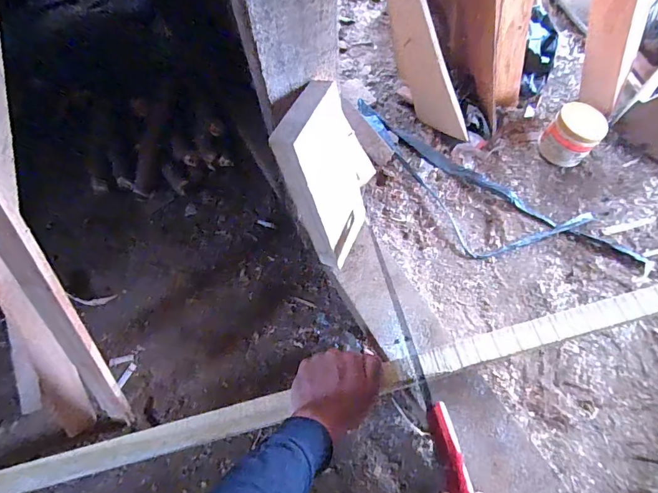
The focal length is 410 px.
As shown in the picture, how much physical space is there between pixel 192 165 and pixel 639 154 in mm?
932

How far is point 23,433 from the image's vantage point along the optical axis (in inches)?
23.17

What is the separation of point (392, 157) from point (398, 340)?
0.40 meters

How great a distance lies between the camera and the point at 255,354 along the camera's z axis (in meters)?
0.63

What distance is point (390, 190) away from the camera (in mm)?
776

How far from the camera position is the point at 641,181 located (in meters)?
0.84

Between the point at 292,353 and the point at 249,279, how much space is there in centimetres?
13.7

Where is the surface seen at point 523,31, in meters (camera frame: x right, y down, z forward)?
(0.372, -0.412, 0.749)

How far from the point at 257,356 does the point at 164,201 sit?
319mm

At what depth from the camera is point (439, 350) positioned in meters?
0.50

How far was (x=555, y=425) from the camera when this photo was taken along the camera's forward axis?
60.4cm

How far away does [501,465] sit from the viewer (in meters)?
0.47

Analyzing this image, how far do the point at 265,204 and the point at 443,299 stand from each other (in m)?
0.35

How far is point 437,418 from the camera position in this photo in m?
0.39

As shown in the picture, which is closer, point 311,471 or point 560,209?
point 311,471

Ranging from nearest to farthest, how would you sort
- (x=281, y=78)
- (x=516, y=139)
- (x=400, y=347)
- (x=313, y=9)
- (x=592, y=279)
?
1. (x=313, y=9)
2. (x=281, y=78)
3. (x=400, y=347)
4. (x=592, y=279)
5. (x=516, y=139)

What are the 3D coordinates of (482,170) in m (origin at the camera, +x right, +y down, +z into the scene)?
(0.317, -0.157, 0.823)

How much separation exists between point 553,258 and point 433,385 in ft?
1.36

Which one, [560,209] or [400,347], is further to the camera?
[560,209]

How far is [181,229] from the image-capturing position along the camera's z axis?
28.04 inches

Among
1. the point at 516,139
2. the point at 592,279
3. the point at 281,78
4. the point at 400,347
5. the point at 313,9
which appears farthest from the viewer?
the point at 516,139

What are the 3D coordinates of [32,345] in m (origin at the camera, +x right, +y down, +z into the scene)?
(-0.319, 0.106, 0.470)

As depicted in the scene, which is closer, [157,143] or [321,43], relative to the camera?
[321,43]
